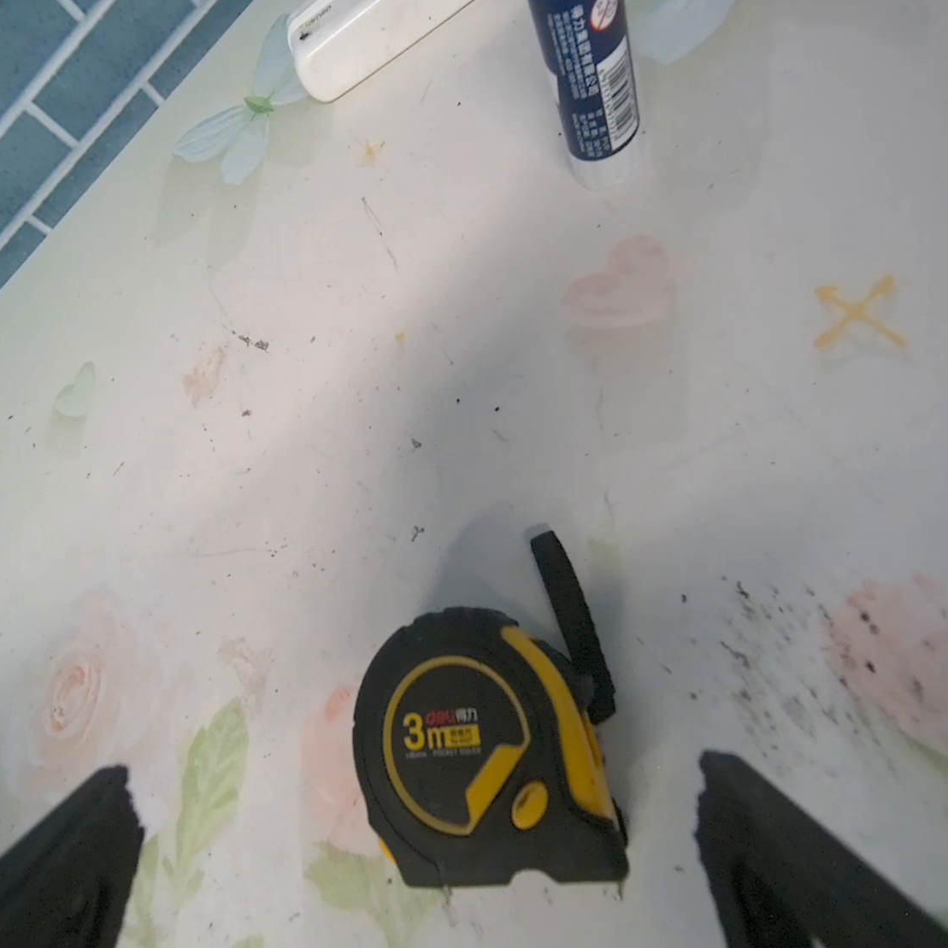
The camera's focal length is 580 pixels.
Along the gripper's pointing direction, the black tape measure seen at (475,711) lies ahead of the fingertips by 4 centimetres.
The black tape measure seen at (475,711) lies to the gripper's right.
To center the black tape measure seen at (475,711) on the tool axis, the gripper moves 2 centimetres to the right and 3 centimetres down.
